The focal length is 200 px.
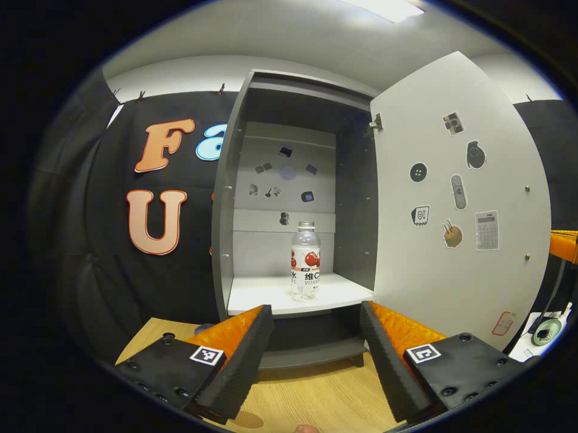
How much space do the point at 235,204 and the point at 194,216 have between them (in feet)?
0.894

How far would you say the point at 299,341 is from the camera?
43.3 cm

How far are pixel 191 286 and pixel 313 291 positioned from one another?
0.645 meters

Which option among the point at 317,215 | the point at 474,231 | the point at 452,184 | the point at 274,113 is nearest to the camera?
the point at 474,231

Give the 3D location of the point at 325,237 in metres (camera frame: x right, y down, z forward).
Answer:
(0.140, 0.094, 0.732)

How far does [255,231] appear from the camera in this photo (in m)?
0.678

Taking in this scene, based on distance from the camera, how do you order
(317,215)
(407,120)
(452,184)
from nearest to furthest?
(452,184)
(407,120)
(317,215)

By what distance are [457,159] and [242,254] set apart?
67.2 cm

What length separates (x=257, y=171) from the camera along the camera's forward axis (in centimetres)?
68.5

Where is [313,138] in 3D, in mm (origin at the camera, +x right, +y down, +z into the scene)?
(93, -370, 738)

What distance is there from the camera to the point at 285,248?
0.704m

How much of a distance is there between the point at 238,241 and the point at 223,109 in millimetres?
824

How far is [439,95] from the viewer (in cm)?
18.8

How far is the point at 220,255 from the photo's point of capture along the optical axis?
12.70 inches

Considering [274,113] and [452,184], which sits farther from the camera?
[274,113]

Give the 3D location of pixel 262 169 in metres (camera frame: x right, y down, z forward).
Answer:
(-0.100, -0.195, 0.690)

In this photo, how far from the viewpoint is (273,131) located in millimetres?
697

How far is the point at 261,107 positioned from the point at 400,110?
0.421m

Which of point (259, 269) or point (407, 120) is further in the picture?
point (259, 269)

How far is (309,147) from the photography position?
73.5 cm

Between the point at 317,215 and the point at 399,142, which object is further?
the point at 317,215

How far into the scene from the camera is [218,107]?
34.06 inches

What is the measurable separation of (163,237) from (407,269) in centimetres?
91.0
